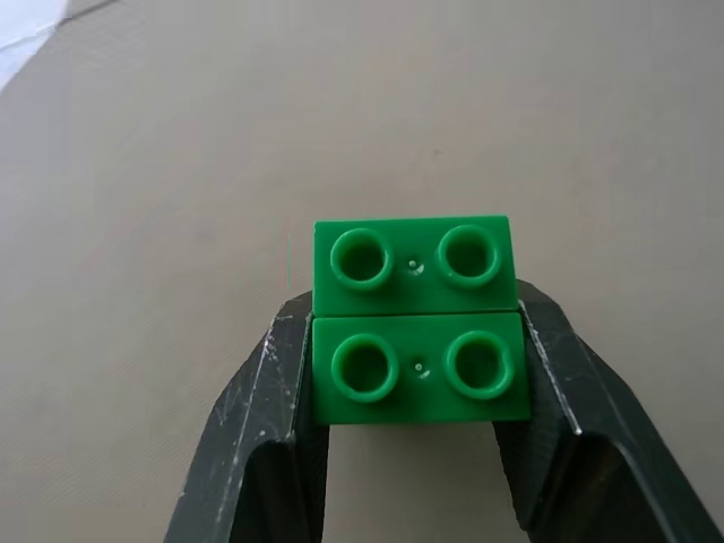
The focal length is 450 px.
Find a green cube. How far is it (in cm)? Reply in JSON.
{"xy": [419, 368], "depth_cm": 7.2}
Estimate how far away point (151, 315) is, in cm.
11.7
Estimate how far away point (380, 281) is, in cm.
7.4
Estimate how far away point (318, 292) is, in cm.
7.6
